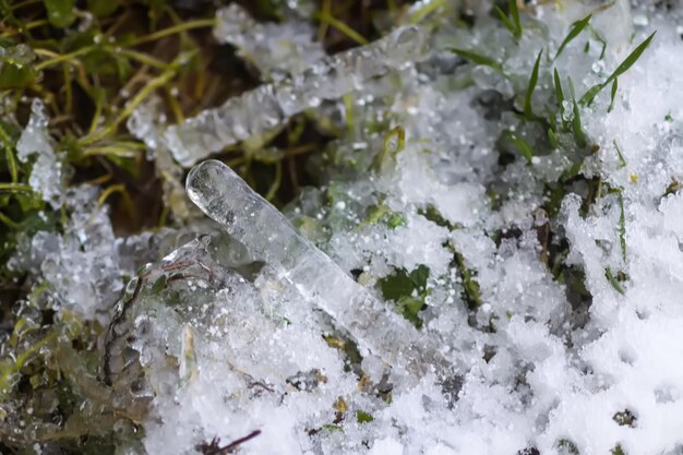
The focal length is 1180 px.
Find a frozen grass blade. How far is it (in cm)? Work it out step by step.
Position in the image: (618, 71)
Opposite edges: (582, 104), (656, 33)
Span in pixels = √((656 - 582)² + (104 - 33)²) = 103 px
Physical span ≈ 2.8 cm
Depth = focal length · physical span / span in pixels = 1180 · 2.8 / 103 = 32.1 cm
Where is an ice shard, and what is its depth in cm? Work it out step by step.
Position in the image: (311, 270)
Opposite edges: (191, 171), (442, 372)
Span in pixels = √((442 - 191)² + (372 - 171)²) = 322 px
Physical span ≈ 8.8 cm
Depth = focal length · physical span / span in pixels = 1180 · 8.8 / 322 = 32.2 cm
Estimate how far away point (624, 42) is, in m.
0.347
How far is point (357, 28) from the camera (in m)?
0.411
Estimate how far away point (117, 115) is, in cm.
39.1
